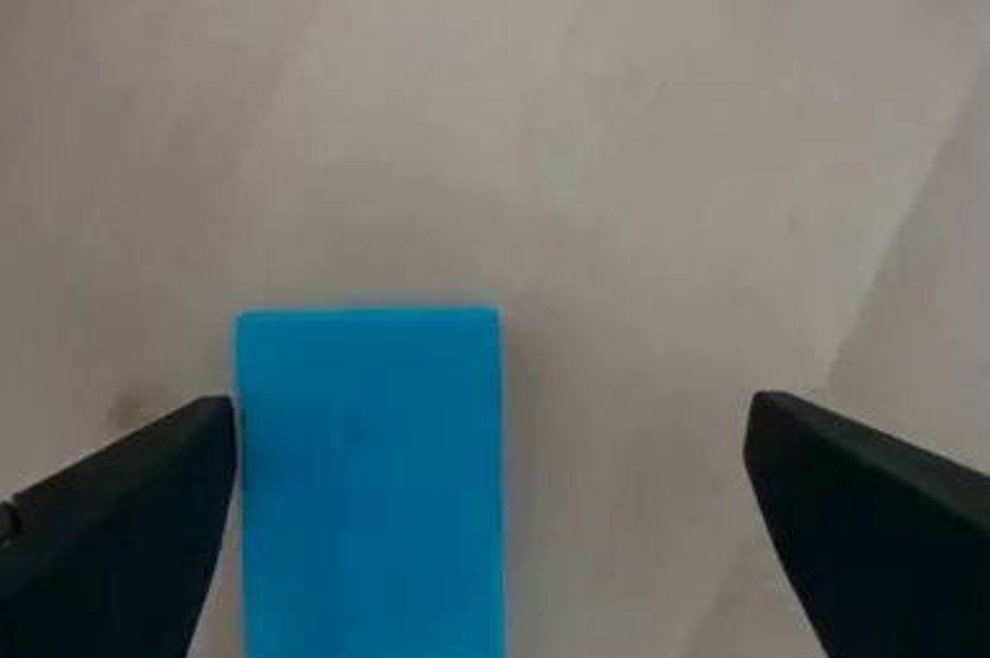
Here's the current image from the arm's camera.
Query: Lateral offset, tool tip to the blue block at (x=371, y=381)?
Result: 17mm left
